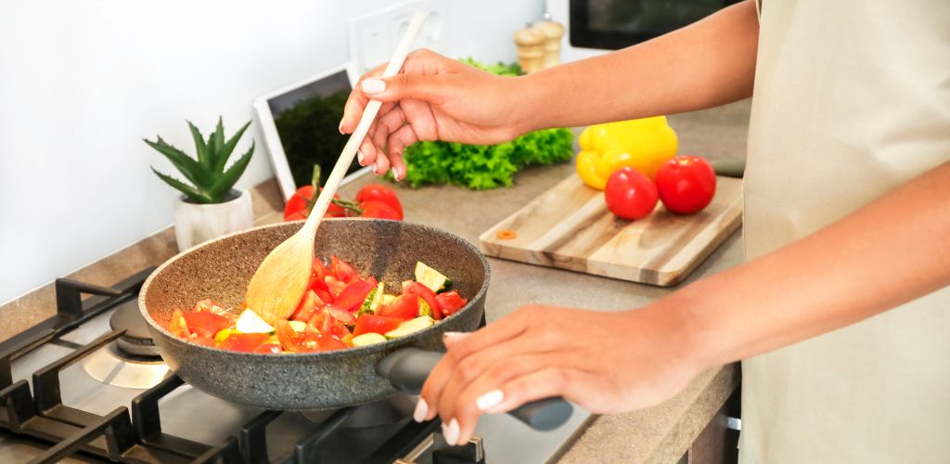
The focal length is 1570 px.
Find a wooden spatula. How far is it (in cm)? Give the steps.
Position in the image: (299, 248)
Edges: (262, 316), (421, 11)
Span in pixels = √((421 − 262)² + (316 − 11)²) = 344 px
Physical span ≈ 27.3 cm
Distance from the camera = focal length × physical span / span in pixels = 1570 × 27.3 / 344 = 124.6 cm
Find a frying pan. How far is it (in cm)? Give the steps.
Position in the image: (321, 367)
Edges: (143, 314), (568, 405)
Span in pixels = √((568 − 143)² + (405 − 314)²) = 435 px
Physical span ≈ 31.4 cm
Distance from the camera = focal length × physical span / span in pixels = 1570 × 31.4 / 435 = 113.3 cm
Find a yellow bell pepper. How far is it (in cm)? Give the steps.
Position in the image: (624, 148)
Edges: (577, 161), (675, 135)
Span in pixels = √((675 − 577)² + (161 − 135)²) = 101 px
Physical span ≈ 10.7 cm
Distance from the camera = focal length × physical span / span in pixels = 1570 × 10.7 / 101 = 166.3 cm
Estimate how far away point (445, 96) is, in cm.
129.4
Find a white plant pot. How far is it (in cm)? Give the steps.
Position in the image: (211, 219)
Edges: (174, 229), (251, 208)
Span in pixels = √((251 − 174)² + (229 − 208)²) = 80 px
Physical span ≈ 7.3 cm
Distance from the camera = focal length × physical span / span in pixels = 1570 × 7.3 / 80 = 143.3 cm
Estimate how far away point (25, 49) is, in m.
1.342
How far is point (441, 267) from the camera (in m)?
1.296
